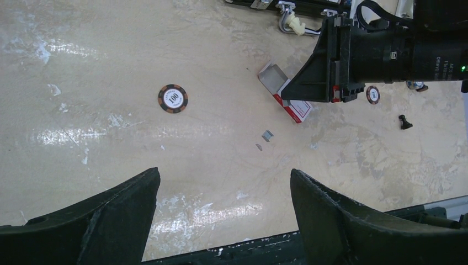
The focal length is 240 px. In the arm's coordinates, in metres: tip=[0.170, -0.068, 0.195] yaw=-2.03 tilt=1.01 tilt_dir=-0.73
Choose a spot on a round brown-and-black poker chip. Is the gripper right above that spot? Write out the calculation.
Round brown-and-black poker chip: at (173, 96)
Spot straight below the gripper: (174, 166)
Offset right in the picture ≈ -0.006 m
Offset up in the picture ≈ 0.094 m
Picture right, in the arm's axes = (cos(yaw), sin(yaw)) = (cos(-2.03), sin(-2.03)) = (-0.443, -0.896)
Picture up, in the arm's axes = (-sin(yaw), cos(yaw)) = (0.896, -0.443)
Move = offset right × picture right + offset up × picture up = -0.006 × (-0.443, -0.896) + 0.094 × (0.896, -0.443) = (0.087, -0.036) m
New position = tip + move = (0.170, -0.068) + (0.087, -0.036) = (0.257, -0.104) m
Distance to move = √(0.087² + (-0.036)²) = 0.094 m
Lined up (within 0.02 m)? 0.094 ≥ 0.02, so no
